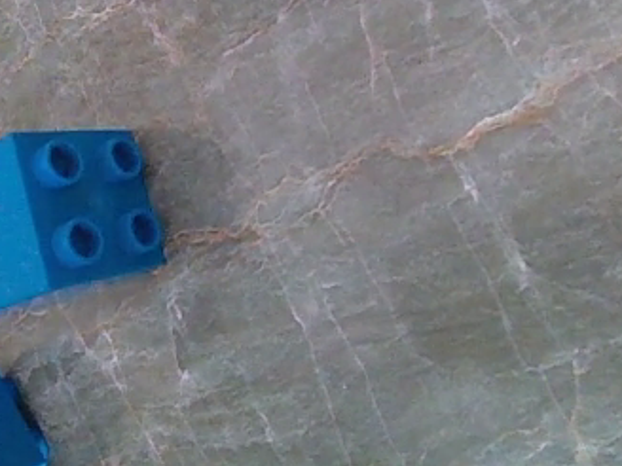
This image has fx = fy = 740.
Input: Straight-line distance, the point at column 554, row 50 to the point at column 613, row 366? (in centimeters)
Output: 4.9
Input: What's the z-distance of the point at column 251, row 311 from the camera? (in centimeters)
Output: 15.2
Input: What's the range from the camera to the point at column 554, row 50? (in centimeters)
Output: 11.3
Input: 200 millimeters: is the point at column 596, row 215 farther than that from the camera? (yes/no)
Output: No
